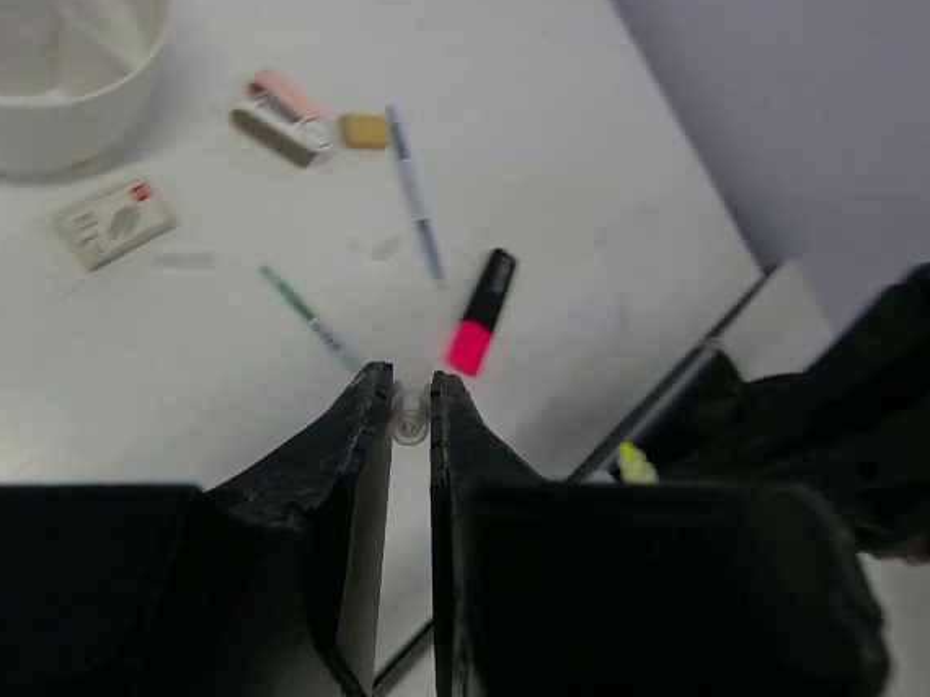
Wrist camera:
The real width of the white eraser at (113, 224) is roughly 3.3 centimetres.
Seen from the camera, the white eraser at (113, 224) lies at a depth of 35.0 centimetres.
